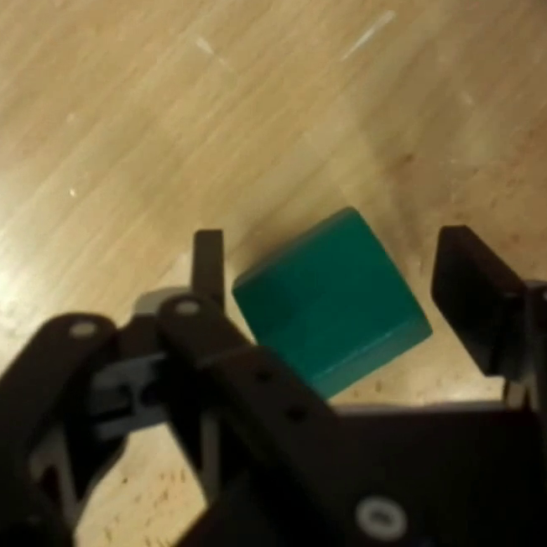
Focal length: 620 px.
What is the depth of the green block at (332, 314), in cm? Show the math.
Actual size ≈ 4.1 cm
Endpoints: (287, 245), (370, 371)
Size in pixels = sqrt((370 - 287)^2 + (371 - 245)^2) = 151 px
Depth = focal length * actual size / size in pixels = 620 * 4.1 / 151 = 16.8 cm
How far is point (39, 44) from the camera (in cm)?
19.0
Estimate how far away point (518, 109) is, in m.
0.185
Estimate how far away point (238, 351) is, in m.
0.098
